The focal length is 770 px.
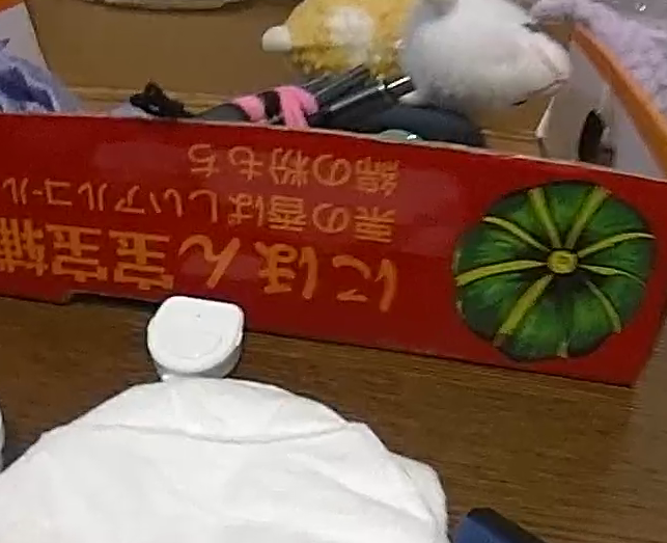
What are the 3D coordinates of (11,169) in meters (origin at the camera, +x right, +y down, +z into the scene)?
(-0.099, -0.033, 0.225)

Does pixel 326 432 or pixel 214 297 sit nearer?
pixel 326 432

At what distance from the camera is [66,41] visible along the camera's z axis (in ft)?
1.433

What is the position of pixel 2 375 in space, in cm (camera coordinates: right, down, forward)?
(-10.0, 3.1, 21.8)

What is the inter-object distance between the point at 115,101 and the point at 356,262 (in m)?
0.281

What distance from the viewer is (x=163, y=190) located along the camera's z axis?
0.729 ft

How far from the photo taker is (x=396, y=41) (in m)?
0.319

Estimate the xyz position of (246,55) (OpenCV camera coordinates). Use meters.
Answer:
(-0.047, -0.124, 0.429)

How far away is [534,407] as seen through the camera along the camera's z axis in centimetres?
22.4

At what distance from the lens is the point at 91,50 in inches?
17.25

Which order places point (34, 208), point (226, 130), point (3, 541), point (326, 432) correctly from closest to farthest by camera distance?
point (3, 541), point (326, 432), point (226, 130), point (34, 208)

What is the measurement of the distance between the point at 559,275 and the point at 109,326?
142 mm

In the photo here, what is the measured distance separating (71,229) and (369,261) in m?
0.094

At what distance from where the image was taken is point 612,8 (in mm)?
544

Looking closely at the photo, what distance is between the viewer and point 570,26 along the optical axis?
396 mm

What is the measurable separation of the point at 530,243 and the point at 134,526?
0.132 m

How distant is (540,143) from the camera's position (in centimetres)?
42.1

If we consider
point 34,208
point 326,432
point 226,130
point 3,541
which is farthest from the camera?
point 34,208

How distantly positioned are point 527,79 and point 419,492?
0.166 metres

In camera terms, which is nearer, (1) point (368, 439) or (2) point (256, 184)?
(1) point (368, 439)

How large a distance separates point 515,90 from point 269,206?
0.350 feet

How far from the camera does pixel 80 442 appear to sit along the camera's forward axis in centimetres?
15.5

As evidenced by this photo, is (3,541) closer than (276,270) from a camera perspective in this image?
Yes
